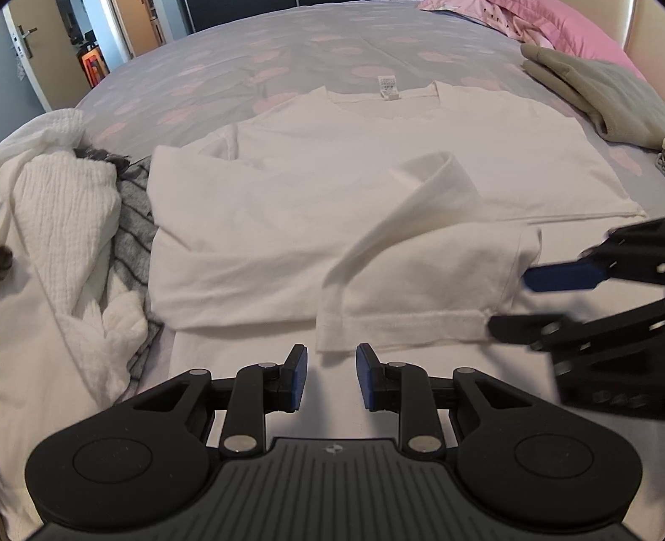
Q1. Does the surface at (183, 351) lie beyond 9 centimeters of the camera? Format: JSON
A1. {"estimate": true}

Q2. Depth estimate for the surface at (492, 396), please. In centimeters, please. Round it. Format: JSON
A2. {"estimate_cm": 8}

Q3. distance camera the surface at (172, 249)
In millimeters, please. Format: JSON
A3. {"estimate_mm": 195}

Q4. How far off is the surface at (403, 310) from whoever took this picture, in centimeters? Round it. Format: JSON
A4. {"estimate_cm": 18}

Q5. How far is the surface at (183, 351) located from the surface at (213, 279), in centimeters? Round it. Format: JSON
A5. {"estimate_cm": 6}

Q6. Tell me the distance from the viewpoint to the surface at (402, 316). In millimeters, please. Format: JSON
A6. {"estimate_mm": 183}

